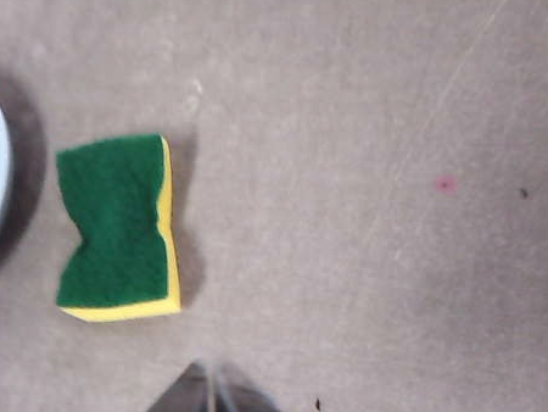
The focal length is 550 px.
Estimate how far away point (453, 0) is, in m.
0.312
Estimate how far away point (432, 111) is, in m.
0.301
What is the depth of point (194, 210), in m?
0.328
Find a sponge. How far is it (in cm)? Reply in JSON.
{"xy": [119, 274], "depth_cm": 29.3}
